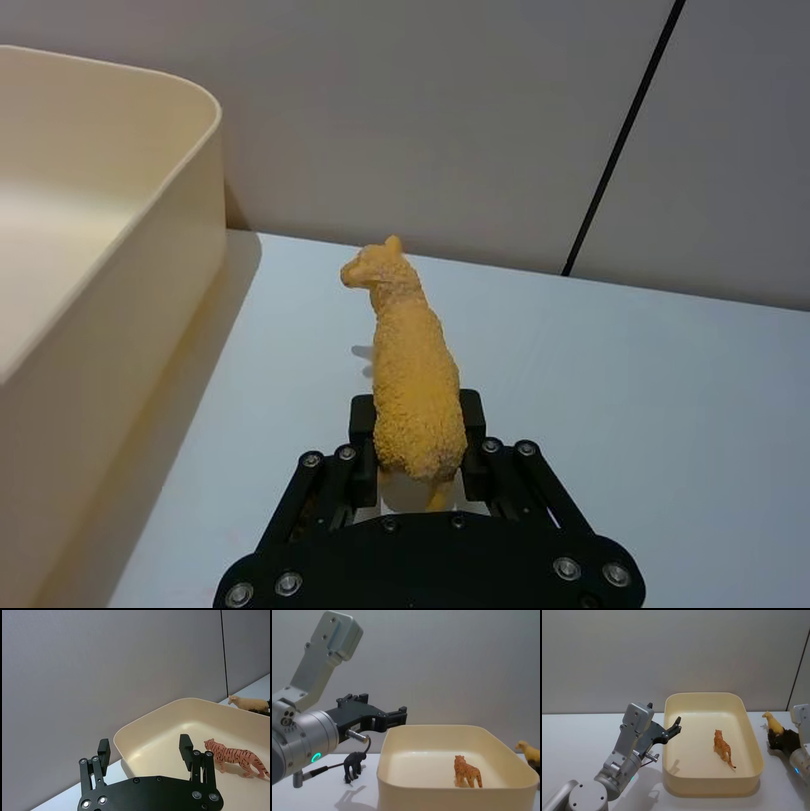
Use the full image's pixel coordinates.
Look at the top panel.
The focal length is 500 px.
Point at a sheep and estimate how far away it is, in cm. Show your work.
Position in the image: (412, 368)
Opposite edges: (372, 381), (456, 366)
Size in the image = sqrt((456 - 372)^2 + (381 - 366)^2) = 85 px
Real size ≈ 2.8 cm
Depth = focal length * real size / size in the image = 500 * 2.8 / 85 = 16.5 cm
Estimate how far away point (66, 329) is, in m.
0.121
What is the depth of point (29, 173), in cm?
25.9
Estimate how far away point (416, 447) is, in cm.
15.1
